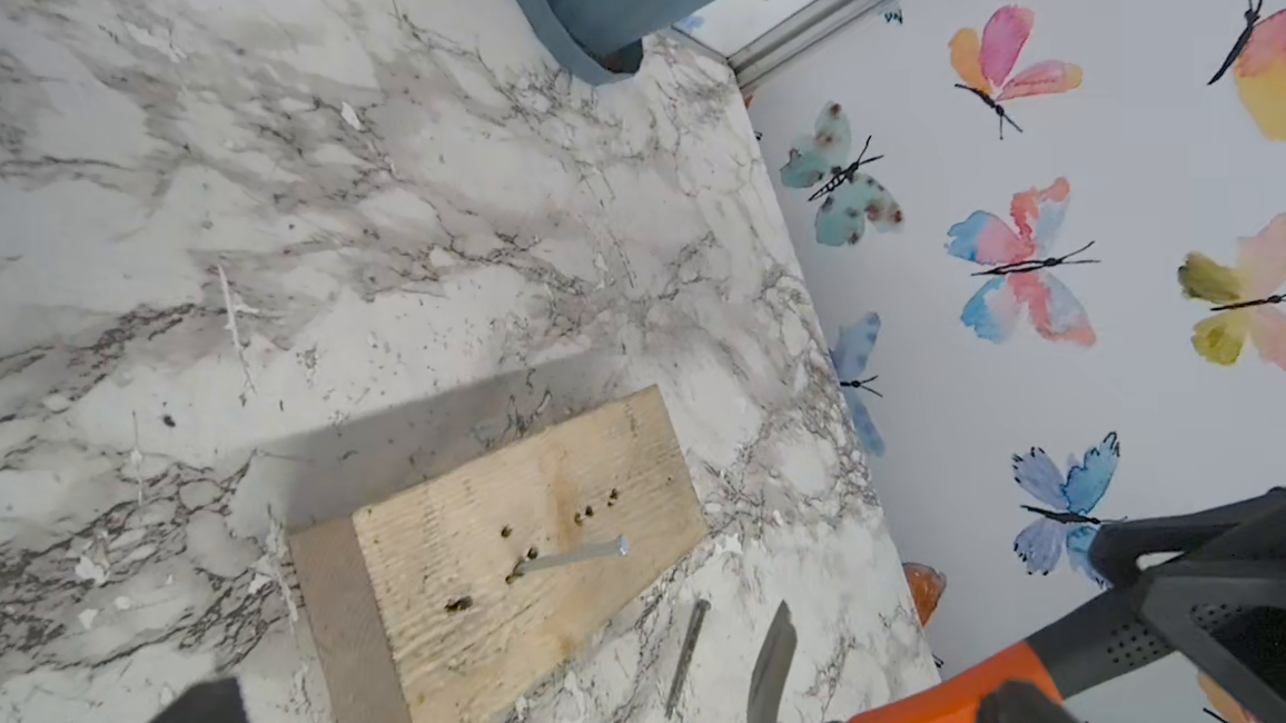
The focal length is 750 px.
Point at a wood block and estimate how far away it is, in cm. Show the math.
Pixel: (436, 640)
Edges: (458, 468), (543, 674)
Apparent size = sqrt((543 - 458)^2 + (674 - 468)^2) = 223 px
True size ≈ 7.8 cm
Distance from the camera = focal length * true size / apparent size = 750 * 7.8 / 223 = 26.2 cm
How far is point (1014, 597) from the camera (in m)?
0.708
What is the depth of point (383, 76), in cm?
37.3
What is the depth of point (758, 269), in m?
0.662
